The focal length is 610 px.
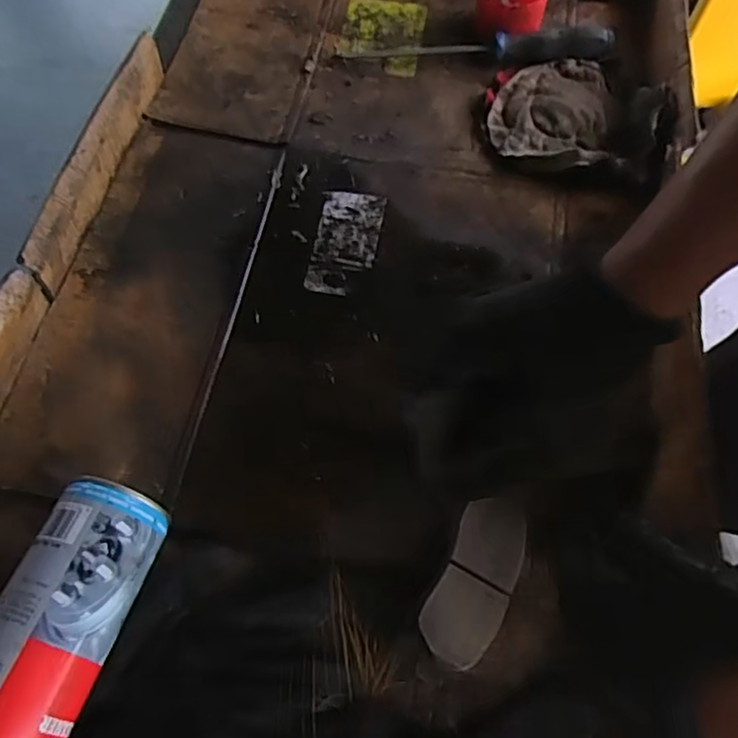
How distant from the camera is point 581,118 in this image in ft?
1.727

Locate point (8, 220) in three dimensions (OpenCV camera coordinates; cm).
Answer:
(-89.0, -36.7, 148.7)

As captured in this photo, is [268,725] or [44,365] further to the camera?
[44,365]

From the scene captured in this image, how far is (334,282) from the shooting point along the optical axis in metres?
0.479

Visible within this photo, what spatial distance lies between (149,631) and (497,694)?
0.205 metres

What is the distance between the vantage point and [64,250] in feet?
1.513

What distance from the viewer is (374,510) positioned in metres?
0.395

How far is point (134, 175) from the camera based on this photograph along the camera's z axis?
0.513m

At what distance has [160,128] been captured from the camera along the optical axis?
0.533 meters

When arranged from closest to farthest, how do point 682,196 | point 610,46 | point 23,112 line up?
1. point 682,196
2. point 610,46
3. point 23,112

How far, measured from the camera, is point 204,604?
0.359 meters

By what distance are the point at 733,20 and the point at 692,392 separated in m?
1.308

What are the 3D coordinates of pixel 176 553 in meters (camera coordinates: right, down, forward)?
(-0.120, 0.115, 0.377)

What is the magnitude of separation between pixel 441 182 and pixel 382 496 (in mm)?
276

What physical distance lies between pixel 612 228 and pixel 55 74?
1956 millimetres

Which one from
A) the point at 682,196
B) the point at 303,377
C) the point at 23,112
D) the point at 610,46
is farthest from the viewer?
the point at 23,112

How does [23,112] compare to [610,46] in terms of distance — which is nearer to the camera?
[610,46]

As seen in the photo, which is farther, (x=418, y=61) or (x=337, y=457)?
(x=418, y=61)

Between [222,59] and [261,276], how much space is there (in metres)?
0.260

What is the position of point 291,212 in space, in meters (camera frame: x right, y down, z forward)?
(-0.065, -0.131, 0.509)

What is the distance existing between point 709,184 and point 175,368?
0.347 m

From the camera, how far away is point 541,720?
13.48 inches

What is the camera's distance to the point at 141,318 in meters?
0.452
